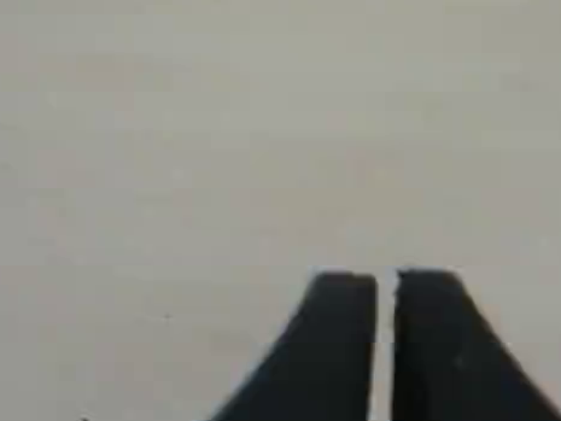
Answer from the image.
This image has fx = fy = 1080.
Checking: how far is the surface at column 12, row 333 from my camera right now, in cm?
35.5 cm
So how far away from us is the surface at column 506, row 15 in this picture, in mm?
521 mm
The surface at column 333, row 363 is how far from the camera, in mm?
94 mm
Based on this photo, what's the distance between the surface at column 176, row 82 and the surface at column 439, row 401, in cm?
39.0 cm
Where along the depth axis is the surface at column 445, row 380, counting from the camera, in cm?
9.1 cm
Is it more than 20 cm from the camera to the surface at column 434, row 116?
yes
